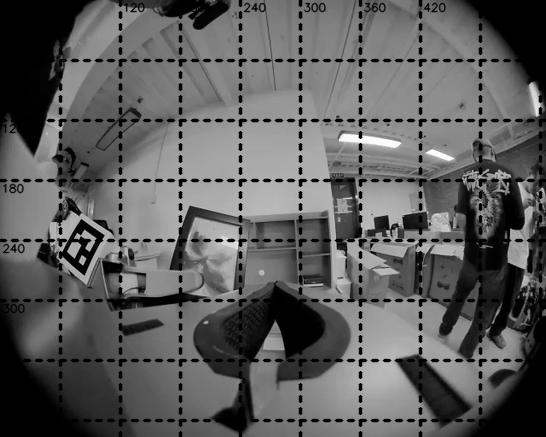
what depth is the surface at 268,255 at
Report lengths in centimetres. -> 106.6
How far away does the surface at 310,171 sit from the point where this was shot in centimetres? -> 108.7
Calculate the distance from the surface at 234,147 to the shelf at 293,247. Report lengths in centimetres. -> 110.1
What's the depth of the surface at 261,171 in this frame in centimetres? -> 111.7
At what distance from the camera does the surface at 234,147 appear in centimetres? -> 116.0
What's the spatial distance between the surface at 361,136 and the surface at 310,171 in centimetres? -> 128.7
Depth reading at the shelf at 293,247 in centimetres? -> 92.3
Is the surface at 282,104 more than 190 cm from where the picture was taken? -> No.
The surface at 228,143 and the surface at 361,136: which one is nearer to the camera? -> surface at 228,143
